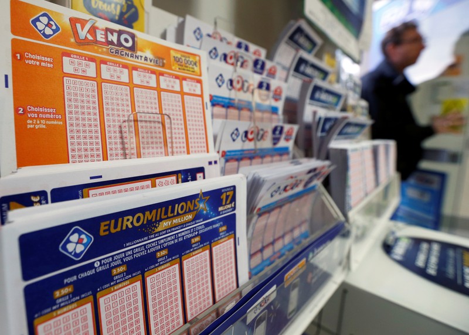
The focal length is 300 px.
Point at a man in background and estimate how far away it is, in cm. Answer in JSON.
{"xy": [396, 98], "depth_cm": 159.6}
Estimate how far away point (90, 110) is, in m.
0.303
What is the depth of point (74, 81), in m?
0.295
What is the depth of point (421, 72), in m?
1.615
